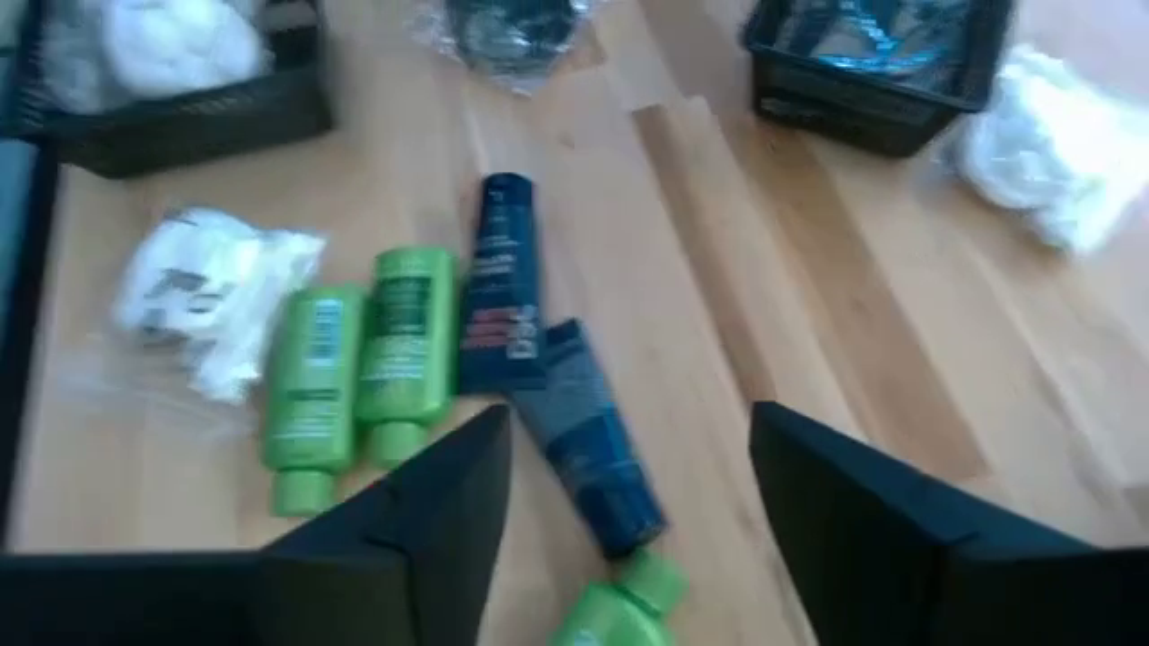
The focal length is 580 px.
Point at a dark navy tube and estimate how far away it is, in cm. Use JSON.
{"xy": [568, 413], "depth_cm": 23.5}
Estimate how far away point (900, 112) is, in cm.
26.8
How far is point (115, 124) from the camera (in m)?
0.279
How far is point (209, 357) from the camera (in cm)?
25.2
